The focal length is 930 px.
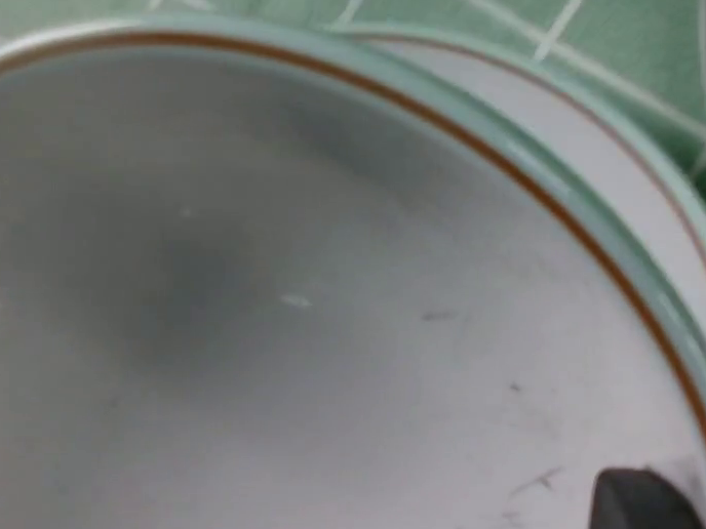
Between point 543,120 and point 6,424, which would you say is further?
point 543,120

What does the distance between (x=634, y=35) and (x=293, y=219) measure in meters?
0.132

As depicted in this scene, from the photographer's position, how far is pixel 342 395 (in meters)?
0.154

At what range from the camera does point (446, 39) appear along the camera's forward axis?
0.224m

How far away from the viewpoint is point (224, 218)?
0.477 ft

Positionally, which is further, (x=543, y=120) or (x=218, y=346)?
(x=543, y=120)

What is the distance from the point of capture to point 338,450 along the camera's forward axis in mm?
158

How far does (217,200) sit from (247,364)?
3.1 cm

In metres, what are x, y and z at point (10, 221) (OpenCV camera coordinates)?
(-0.052, -0.007, 0.143)

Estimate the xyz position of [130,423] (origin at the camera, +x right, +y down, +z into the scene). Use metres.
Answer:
(-0.039, 0.028, 0.162)

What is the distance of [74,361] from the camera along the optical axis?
0.158 meters

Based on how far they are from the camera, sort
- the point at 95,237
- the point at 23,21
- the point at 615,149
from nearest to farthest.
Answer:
the point at 95,237 < the point at 615,149 < the point at 23,21

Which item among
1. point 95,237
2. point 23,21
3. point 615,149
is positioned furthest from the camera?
point 23,21

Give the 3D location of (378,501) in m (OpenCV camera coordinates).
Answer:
(0.004, 0.040, 0.156)

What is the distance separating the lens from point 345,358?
0.498 ft

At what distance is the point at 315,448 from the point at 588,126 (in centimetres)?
10.4

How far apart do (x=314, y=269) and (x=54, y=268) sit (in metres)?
0.042

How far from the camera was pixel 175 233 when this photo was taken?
0.486ft

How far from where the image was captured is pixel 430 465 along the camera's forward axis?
0.150 metres

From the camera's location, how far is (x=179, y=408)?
16.1 centimetres

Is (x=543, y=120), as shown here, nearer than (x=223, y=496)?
No

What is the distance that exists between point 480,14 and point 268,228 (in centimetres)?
12.3
